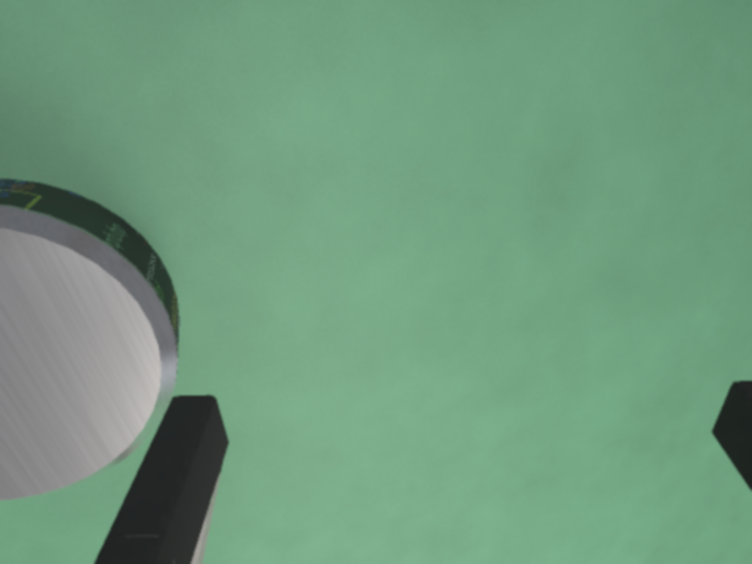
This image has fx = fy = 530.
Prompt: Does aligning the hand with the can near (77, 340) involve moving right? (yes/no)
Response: no

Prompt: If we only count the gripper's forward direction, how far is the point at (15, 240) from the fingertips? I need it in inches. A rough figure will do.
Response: about 2 in

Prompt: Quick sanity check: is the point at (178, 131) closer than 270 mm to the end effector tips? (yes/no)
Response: yes

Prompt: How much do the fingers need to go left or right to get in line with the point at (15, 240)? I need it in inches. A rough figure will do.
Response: 4 in to the left

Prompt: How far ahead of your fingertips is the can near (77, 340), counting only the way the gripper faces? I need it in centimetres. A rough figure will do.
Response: about 5 cm

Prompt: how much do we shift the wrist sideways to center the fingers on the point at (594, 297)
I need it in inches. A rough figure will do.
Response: 3 in to the right

